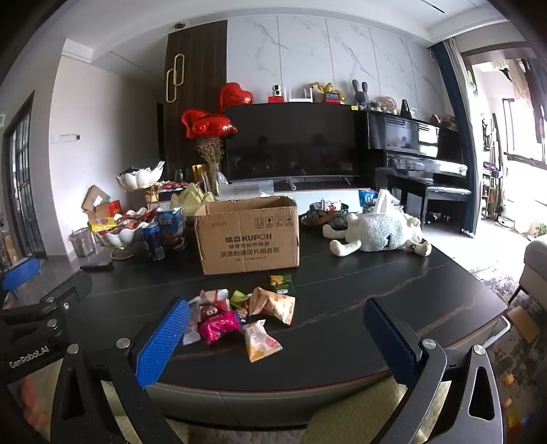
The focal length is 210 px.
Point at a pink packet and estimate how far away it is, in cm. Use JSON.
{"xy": [219, 324], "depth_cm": 30.0}
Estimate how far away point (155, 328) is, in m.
0.076
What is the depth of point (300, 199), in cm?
165.4
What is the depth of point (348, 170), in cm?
187.3
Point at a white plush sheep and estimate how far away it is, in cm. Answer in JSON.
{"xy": [376, 234], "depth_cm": 53.4}
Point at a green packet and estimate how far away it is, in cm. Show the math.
Location: (282, 284)
Endpoints: (269, 285), (294, 285)
Apparent size = 294 - 269 = 25 px
Physical size ≈ 5.1 cm
Depth = focal length * physical size / apparent size = 210 * 5.1 / 25 = 42.8 cm
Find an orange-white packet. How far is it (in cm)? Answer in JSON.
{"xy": [262, 342], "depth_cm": 28.6}
